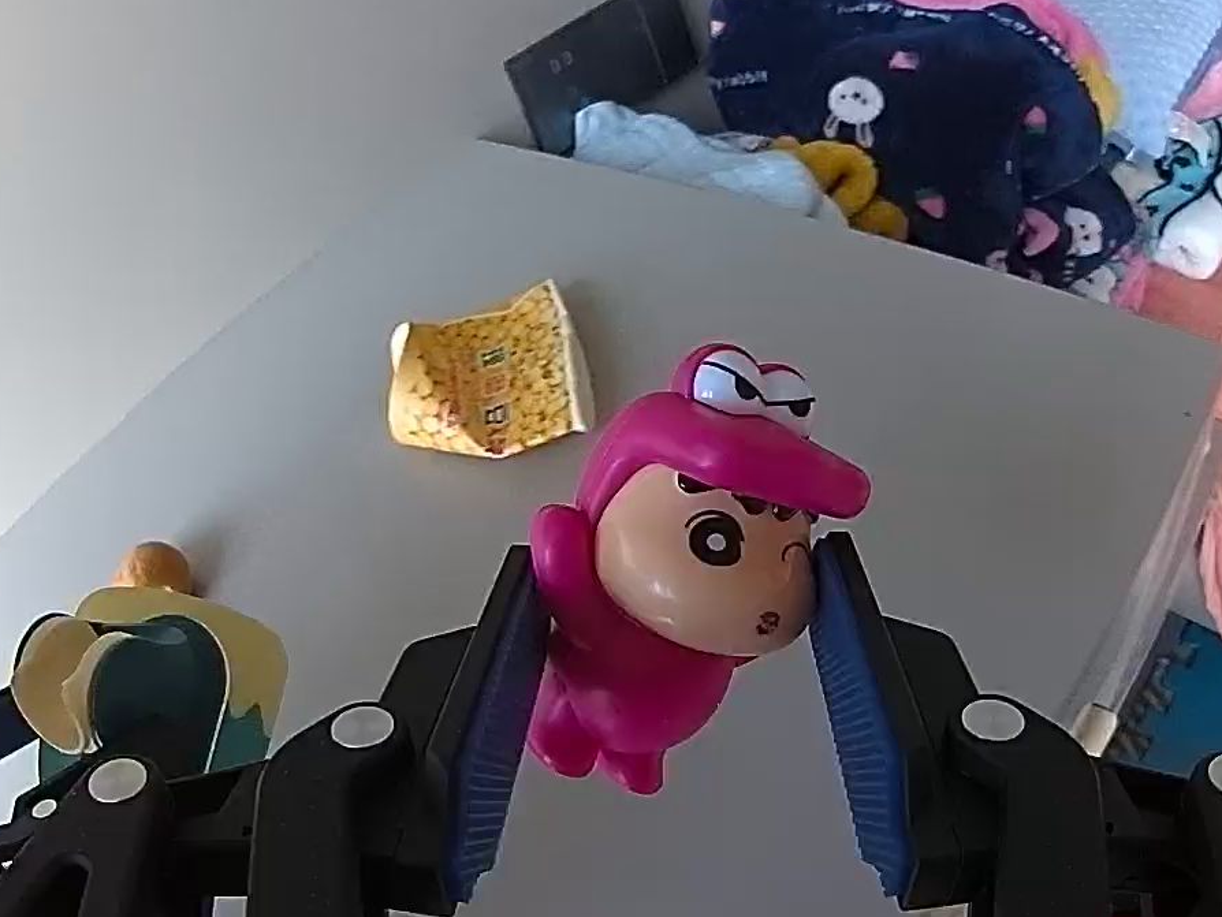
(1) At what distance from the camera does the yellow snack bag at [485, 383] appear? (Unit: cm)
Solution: I'd estimate 34.6 cm.
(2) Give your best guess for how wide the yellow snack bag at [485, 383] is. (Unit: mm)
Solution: About 80 mm, judging by the image.
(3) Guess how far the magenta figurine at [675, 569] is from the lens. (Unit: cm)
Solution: About 10.0 cm from the camera.
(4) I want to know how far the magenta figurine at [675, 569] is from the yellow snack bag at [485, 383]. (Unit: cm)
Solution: About 25.9 cm.
